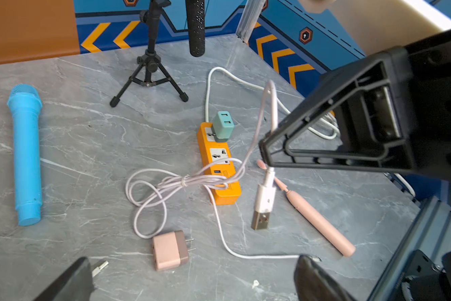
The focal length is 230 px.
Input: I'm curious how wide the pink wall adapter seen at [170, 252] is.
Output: 0.047 m.
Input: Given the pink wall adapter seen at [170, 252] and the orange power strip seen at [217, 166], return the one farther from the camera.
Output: The orange power strip.
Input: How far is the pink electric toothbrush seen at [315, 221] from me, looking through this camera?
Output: 0.418 m.
